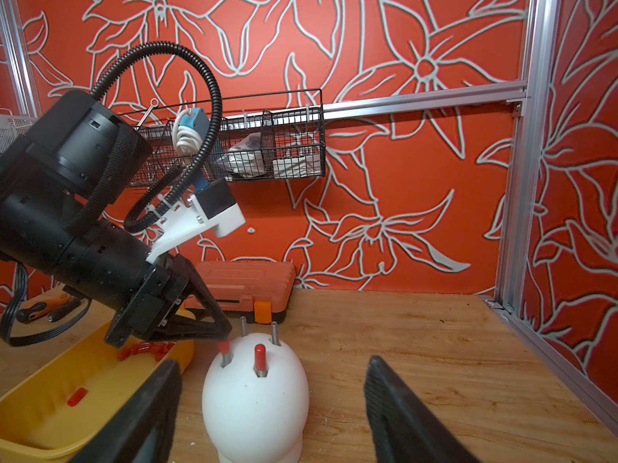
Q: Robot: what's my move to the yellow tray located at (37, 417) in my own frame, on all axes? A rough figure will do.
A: I'd say 12 in left, 11 in down and 5 in forward.
